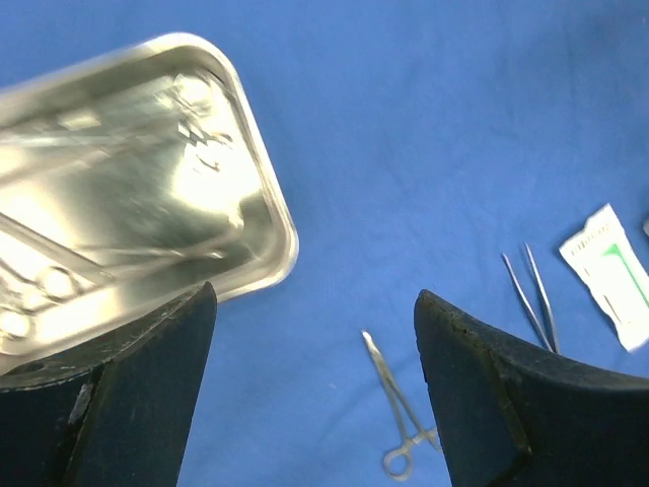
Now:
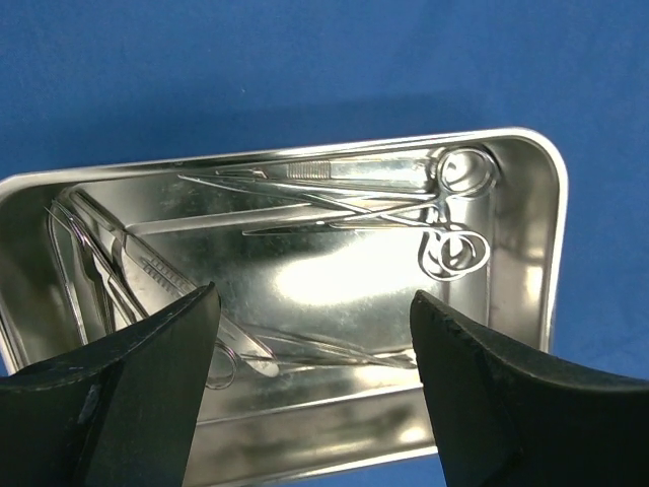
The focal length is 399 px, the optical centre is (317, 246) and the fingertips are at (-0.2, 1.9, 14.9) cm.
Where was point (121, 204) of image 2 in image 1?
out of view
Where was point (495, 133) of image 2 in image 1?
[170, 45]
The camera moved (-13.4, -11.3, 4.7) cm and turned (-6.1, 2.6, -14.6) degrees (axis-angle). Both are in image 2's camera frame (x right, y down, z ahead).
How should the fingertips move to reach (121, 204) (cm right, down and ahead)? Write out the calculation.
In image 1: out of view, so can't triangulate
Depth by eye ~ 18.5 cm
Right of the camera = (x - centre x) * depth / focal length = (121 - 317) * 18.5 / 399 = -9.1 cm
Down from the camera = (y - centre y) * depth / focal length = (204 - 246) * 18.5 / 399 = -1.9 cm
From the fingertips = (right, down, depth) - fingertips = (-9.1, -1.9, 18.5) - (-0.2, 1.9, 14.9) = (-8.9, -3.8, 3.6) cm
Would the fingertips close on that exact spot? no
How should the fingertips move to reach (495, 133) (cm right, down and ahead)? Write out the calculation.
In image 1: (170, 45)
Lens distortion: small
With the camera's turn undone = (170, 45) rotated by (6.1, -2.6, 14.6) degrees = (205, -51)
Disparity in x = 205 - 495 = -290 px
Pixels from centre = 205 - 317 = -112 px
Depth = (focal length * move right - pixels from centre * move ahead) / disparity = (399 * (-13.4) - (-112) * 4.7) / (-290) = (-5346.6 - (-526.4)) / (-290) = -4820.2 / (-290) = 16.6 cm
Right of the camera = (x - centre x) * depth / focal length = (495 - 317) * 16.6 / 399 = 7.4 cm
Down from the camera = (y - centre y) * depth / focal length = (133 - 246) * 16.6 / 399 = -4.7 cm
From the fingertips = (right, down, depth) - fingertips = (7.4, -4.7, 16.6) - (-0.2, 1.9, 14.9) = (7.6, -6.6, 1.7) cm
Would the fingertips close on that exact spot? no
